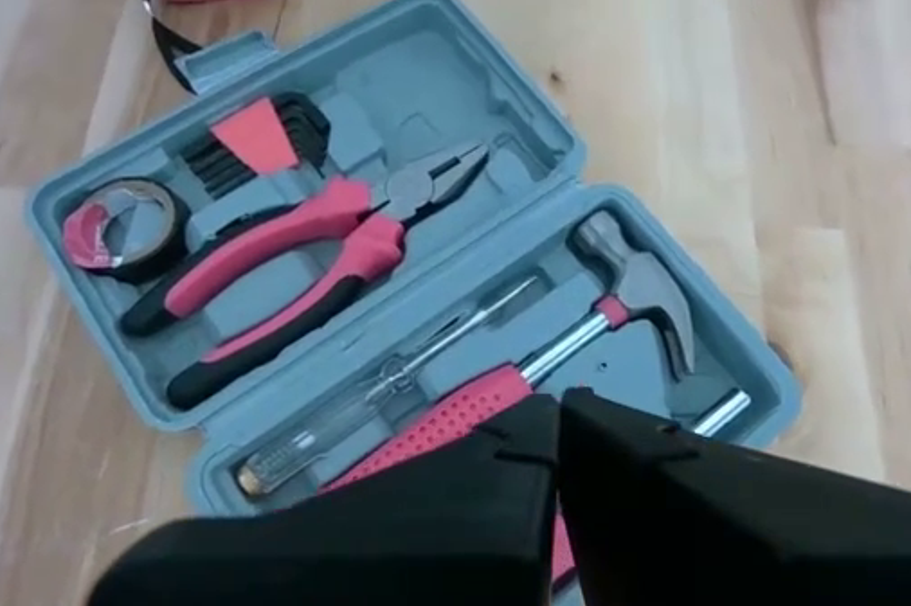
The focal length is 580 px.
Query: If this photo were printed on thin paper and viewed from the back against a light, which side would the tape roll be on, right or left?
Result: right
Query: To find the tape roll in a copy of this photo rotated 180 degrees, should you look on the right or left?
Result: right
